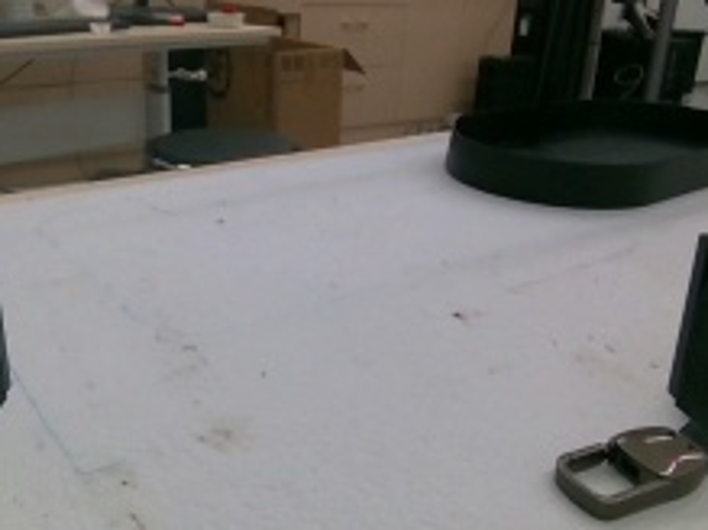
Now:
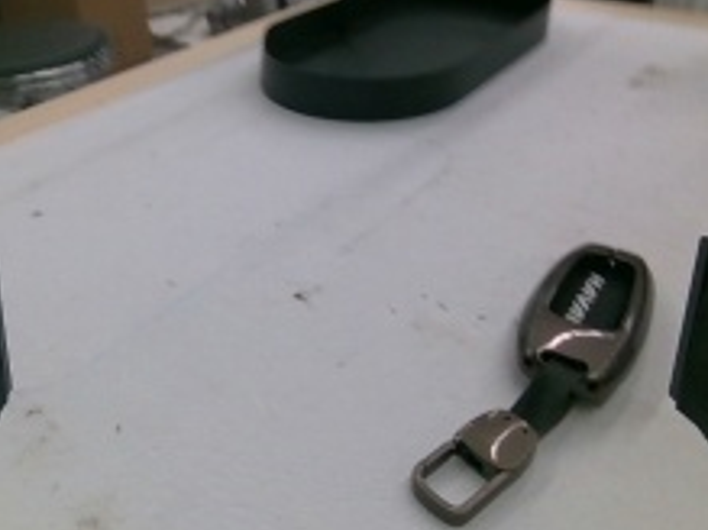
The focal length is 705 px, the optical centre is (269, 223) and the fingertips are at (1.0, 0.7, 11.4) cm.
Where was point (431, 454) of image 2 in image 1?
[579, 450]
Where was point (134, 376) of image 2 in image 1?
[285, 341]
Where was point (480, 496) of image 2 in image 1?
[630, 494]
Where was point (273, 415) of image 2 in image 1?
[415, 394]
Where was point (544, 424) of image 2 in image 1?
out of view
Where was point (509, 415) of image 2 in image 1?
[673, 431]
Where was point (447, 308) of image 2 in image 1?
[615, 351]
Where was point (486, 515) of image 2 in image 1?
[637, 519]
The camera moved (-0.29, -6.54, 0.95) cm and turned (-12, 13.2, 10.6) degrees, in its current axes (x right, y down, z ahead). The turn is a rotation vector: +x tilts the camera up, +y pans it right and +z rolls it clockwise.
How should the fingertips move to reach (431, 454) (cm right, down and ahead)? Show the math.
Same point in image 1: (579, 450)
Lens distortion: small
Corrected for the turn = (579, 450) rotated by (12, -13.2, -10.6) degrees = (412, 246)
Shift in y = 246 - 454 = -208 px
Pixels from centre = 246 - 223 = 23 px
Depth = (focal length × move down - pixels from centre × move ahead) / shift = (705 × (-6.54) - 23 × 0.95) / (-208) = (-4610.7 - 21.85) / (-208) = -4632.55 / (-208) = 22.3 cm
Right of the camera = (x - centre x) × depth / focal length = (431 - 269) × 22.3 / 705 = 5.1 cm
Down from the camera = (y - centre y) × depth / focal length = (454 - 223) × 22.3 / 705 = 7.3 cm
From the fingertips = (right, down, depth) - fingertips = (5.1, 7.3, 22.3) - (1.0, 0.7, 11.4) = (4.1, 6.6, 10.9) cm
Is that point where the fingertips would close? no
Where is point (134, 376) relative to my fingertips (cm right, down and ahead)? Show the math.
Same point in image 1: (285, 341)
Lens distortion: small
Corrected for the turn = (285, 341) rotated by (12, -13.2, -10.6) degrees = (130, 203)
Shift in y = 203 - 376 = -173 px
Pixels from centre = 203 - 223 = -20 px
Depth = (focal length × move down - pixels from centre × move ahead) / shift = (705 × (-6.54) - (-20) × 0.95) / (-173) = (-4610.7 - (-19)) / (-173) = -4591.7 / (-173) = 26.5 cm
Right of the camera = (x - centre x) × depth / focal length = (134 - 269) × 26.5 / 705 = -5.1 cm
Down from the camera = (y - centre y) × depth / focal length = (376 - 223) × 26.5 / 705 = 5.8 cm
From the fingertips = (right, down, depth) - fingertips = (-5.1, 5.8, 26.5) - (1.0, 0.7, 11.4) = (-6.1, 5.1, 15.1) cm
Is that point where the fingertips would close? no
